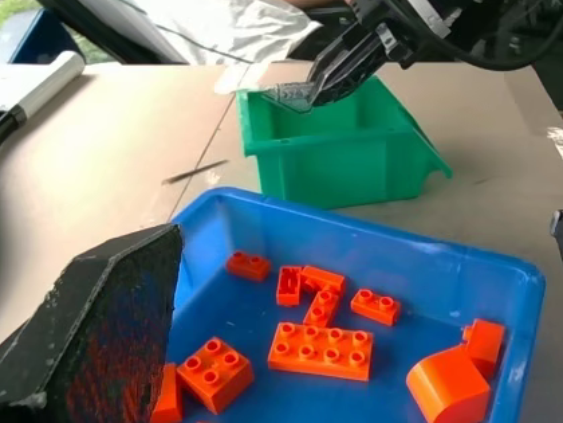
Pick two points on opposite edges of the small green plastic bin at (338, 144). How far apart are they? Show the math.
Real span ≈ 12.9 cm
Edge pixels: (245, 153), (425, 136)
Apparent span = √((425 − 245)² + (153 − 136)²) = 181 px
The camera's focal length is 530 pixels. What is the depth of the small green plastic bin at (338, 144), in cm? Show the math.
Distance from the camera = focal length × real span / apparent span = 530 × 12.9 / 181 = 37.8 cm
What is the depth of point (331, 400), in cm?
28.1
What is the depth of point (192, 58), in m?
1.039
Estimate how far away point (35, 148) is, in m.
0.534
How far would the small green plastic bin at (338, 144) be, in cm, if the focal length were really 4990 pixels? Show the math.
Distance from the camera = focal length × real span / apparent span = 4990 × 12.9 / 181 = 355.6 cm
